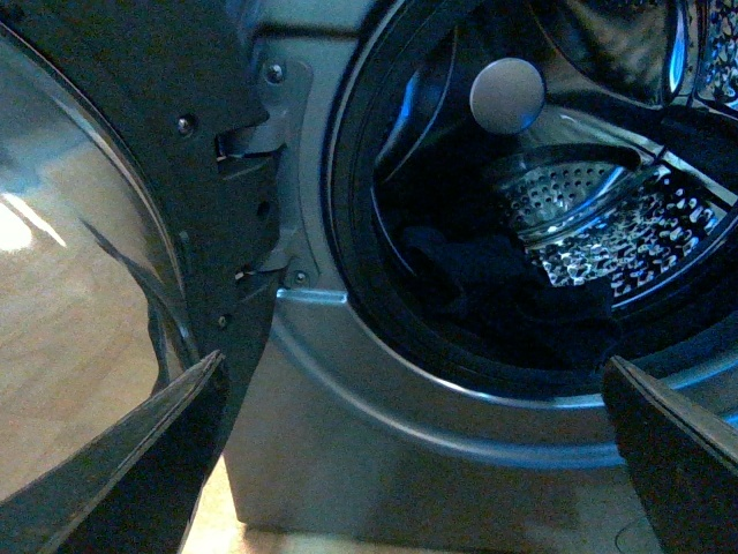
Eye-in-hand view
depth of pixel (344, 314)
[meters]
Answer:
The camera is 0.357m from pixel (344, 314).
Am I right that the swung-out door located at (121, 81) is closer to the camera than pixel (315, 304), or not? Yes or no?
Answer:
Yes
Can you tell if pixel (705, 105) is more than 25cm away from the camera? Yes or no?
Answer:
Yes
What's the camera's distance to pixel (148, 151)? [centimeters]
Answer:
Looks like 19.9cm.
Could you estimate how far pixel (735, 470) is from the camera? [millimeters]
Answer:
I'd estimate 67mm.
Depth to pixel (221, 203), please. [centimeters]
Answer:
Somewhere near 24.7cm.
